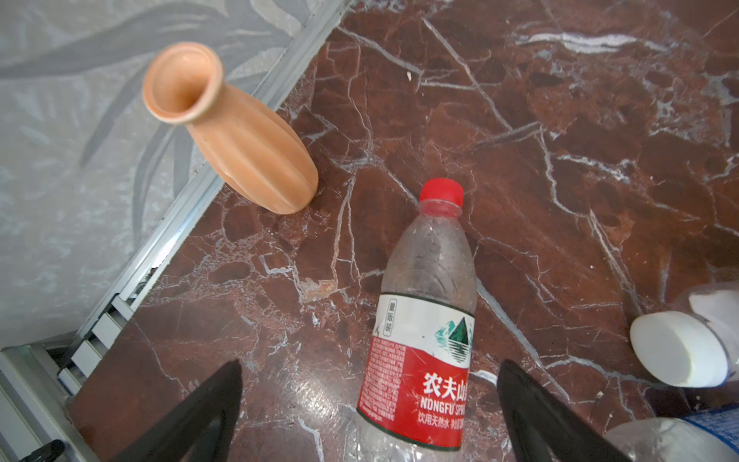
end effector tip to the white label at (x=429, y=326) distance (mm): 61
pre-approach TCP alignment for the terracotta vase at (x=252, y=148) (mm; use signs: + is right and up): (-64, 61)
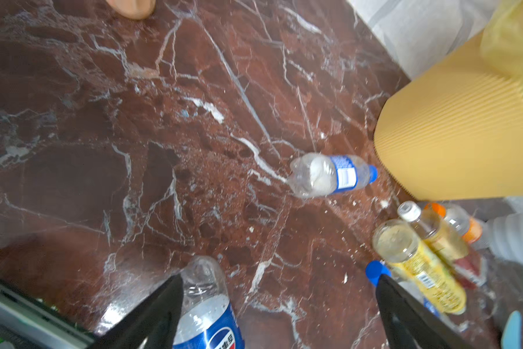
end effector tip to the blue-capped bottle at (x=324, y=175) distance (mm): 179
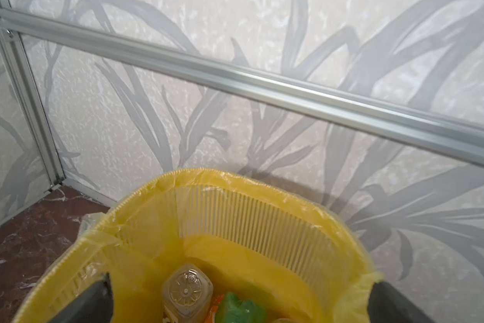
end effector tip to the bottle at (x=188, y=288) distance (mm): 283
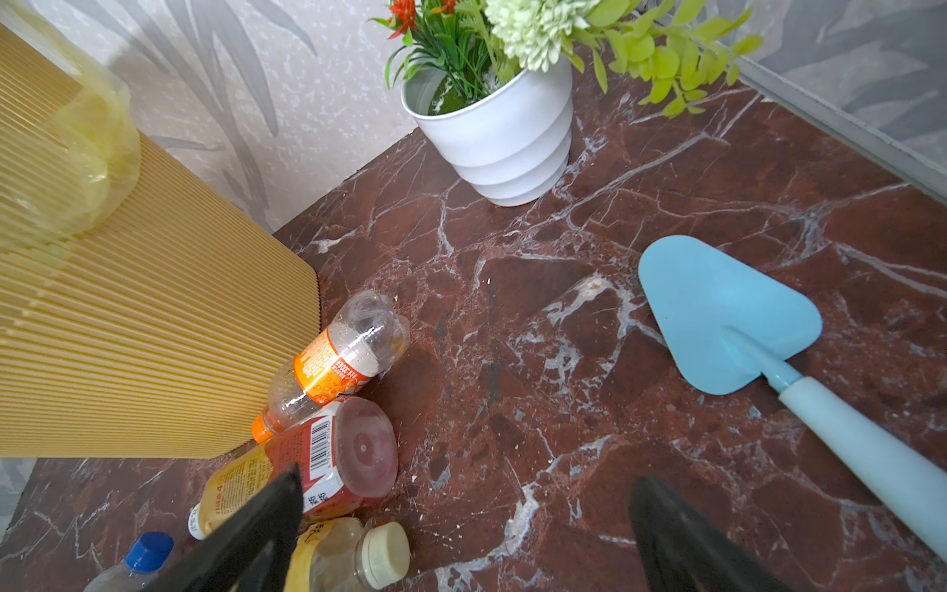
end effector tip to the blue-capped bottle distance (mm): 397
